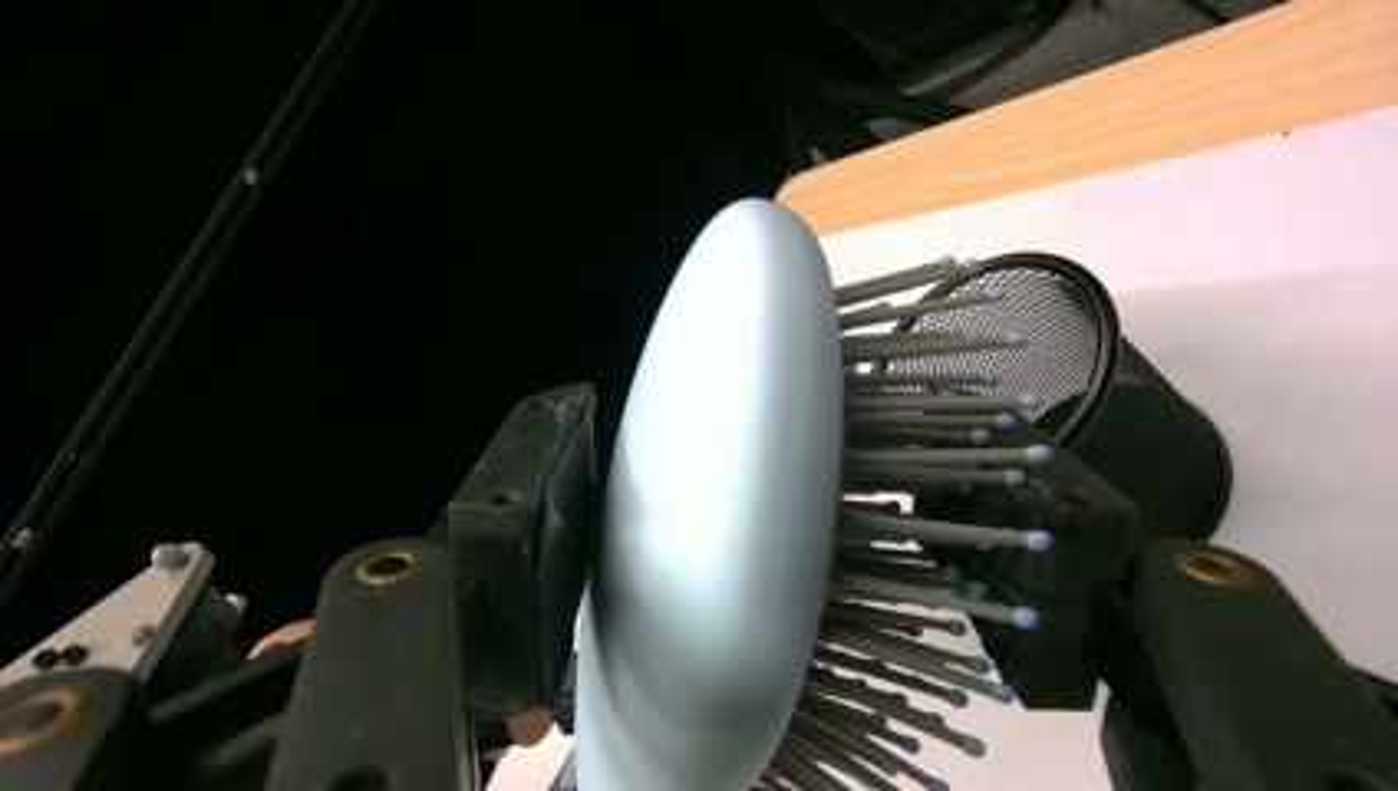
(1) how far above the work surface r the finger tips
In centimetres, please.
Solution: The tips are 21.1 cm up.
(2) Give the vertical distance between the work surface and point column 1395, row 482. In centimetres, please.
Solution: It's 0.0 cm up.
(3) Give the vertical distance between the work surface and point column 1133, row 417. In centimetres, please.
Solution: Its height is 7.1 cm.
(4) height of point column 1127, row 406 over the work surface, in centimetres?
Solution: It's 7.7 cm up.
